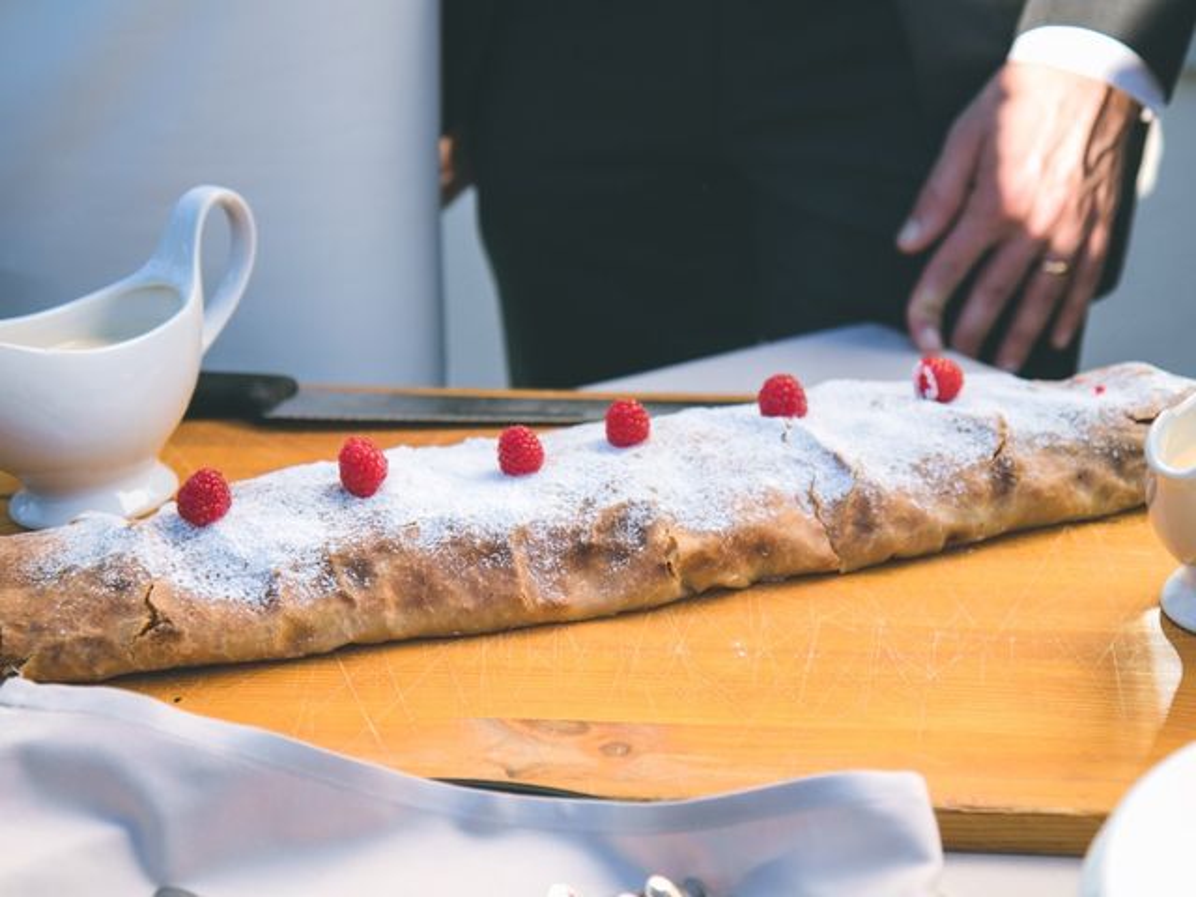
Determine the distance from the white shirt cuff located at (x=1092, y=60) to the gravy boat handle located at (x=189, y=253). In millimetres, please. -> ~526 millimetres.
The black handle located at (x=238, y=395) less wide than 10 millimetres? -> No.
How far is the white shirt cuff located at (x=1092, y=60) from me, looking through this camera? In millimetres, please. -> ~1143 millimetres.
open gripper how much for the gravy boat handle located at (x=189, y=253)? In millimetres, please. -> ~47 millimetres.
